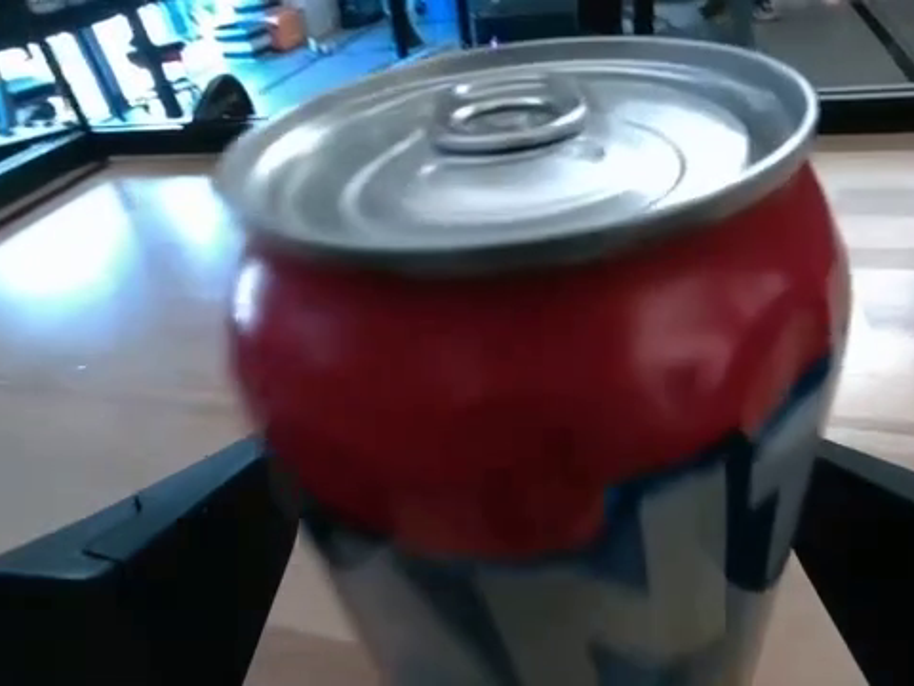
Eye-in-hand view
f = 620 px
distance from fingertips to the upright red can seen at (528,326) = 6cm
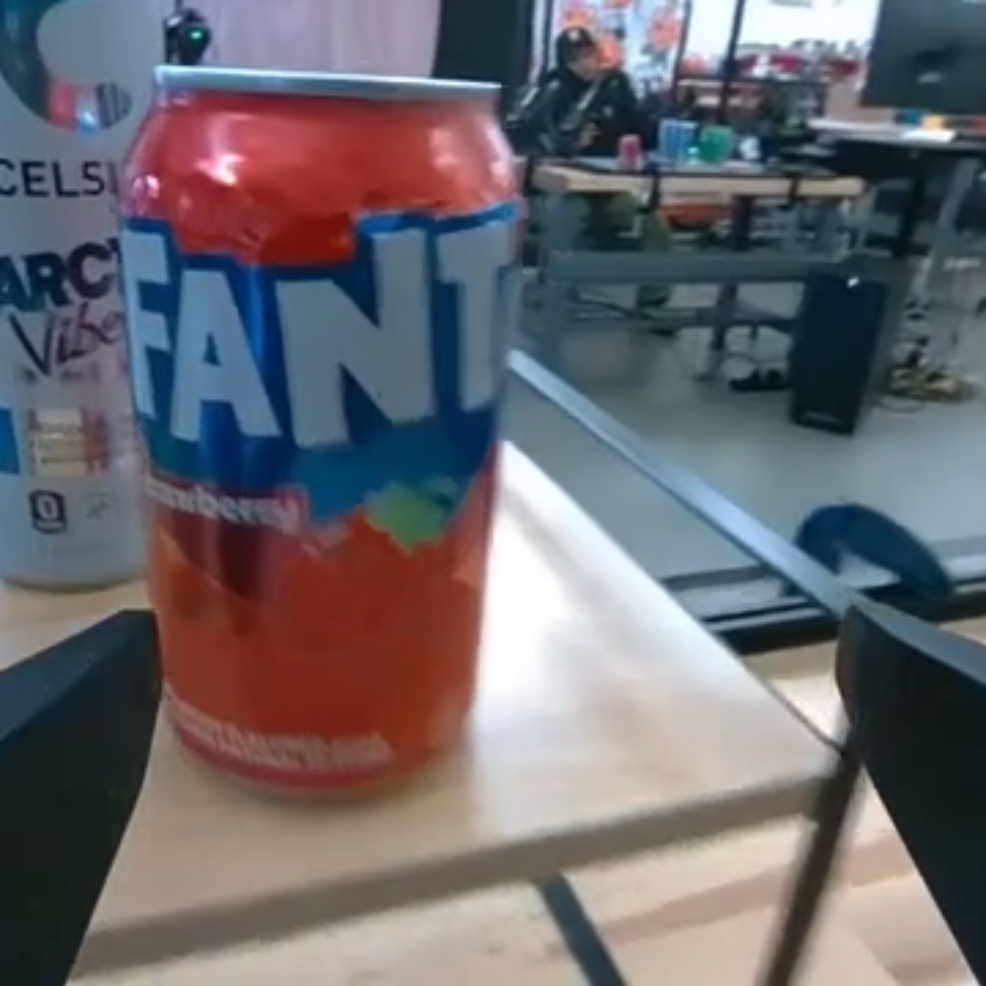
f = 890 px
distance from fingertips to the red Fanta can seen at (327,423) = 4cm
